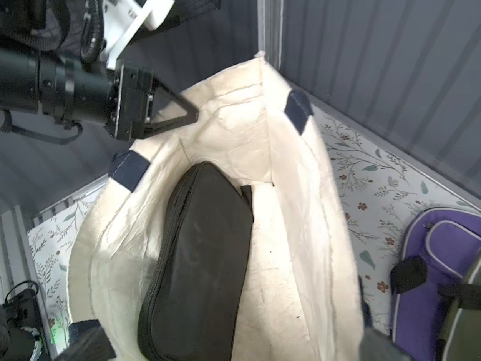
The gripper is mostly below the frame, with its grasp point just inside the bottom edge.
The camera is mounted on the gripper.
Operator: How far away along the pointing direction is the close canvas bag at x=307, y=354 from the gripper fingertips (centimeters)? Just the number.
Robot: 17.8
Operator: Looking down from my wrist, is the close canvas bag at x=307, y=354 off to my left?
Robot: Nope.
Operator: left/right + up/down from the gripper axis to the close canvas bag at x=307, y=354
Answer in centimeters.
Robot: 9.9 to the right, 26.6 down
